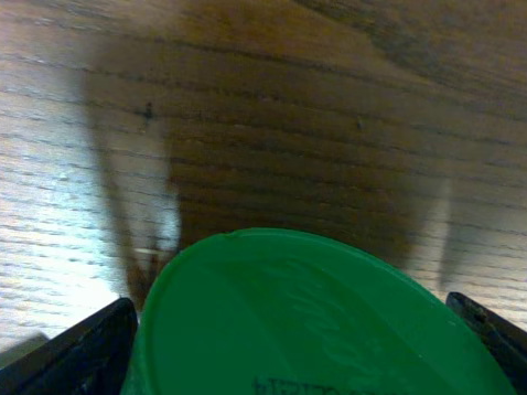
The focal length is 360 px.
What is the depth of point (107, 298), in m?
0.098
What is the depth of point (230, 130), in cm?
8.0
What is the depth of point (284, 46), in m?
0.074
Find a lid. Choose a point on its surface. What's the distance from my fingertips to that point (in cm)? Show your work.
Where the fingertips would meet: pixel (282, 328), depth ~ 9.5 cm
Lid: pixel (282, 316), depth ~ 6.9 cm
Ahead = object depth - fingertip depth = 6.9 - 9.5 = -2.6 cm
Right of the fingertips ~ 0.0 cm
Down from the fingertips ~ -1.2 cm
Straight-line distance = sqrt(ahead**2 + right**2 + down**2) = sqrt((-2.6)**2 + 0.0**2 + (-1.2)**2) = 2.9 cm
